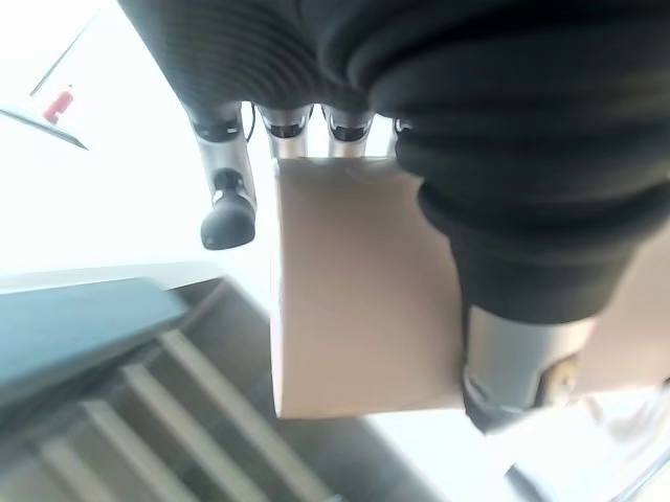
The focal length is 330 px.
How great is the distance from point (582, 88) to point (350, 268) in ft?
0.18

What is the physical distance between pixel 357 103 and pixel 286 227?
4.7 cm

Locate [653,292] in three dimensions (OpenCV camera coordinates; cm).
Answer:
(7.7, 0.6, 8.0)

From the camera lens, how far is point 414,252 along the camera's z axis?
8.5 cm

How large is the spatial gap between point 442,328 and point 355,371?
0.088 ft

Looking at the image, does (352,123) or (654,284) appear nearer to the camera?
(654,284)

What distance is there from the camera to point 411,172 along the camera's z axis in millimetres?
69

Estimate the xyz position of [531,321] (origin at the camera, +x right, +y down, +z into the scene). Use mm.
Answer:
(36, 10, 62)

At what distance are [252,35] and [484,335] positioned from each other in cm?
8.0

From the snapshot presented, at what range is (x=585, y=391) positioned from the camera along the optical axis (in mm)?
89

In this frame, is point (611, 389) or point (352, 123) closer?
point (611, 389)

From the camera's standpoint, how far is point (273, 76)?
0.08 meters

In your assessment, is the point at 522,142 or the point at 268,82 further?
the point at 268,82

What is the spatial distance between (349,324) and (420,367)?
0.02m

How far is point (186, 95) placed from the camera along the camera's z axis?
91mm

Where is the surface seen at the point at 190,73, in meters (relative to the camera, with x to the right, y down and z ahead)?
(-0.038, -0.049, 0.082)

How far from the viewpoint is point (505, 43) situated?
44 mm

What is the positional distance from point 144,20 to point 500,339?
98 millimetres

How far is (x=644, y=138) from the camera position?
0.04 m

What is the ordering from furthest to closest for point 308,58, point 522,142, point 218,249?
point 218,249 > point 308,58 > point 522,142

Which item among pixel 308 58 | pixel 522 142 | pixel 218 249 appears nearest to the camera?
pixel 522 142

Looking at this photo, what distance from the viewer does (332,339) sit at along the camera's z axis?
9.0cm

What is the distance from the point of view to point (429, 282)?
0.08m
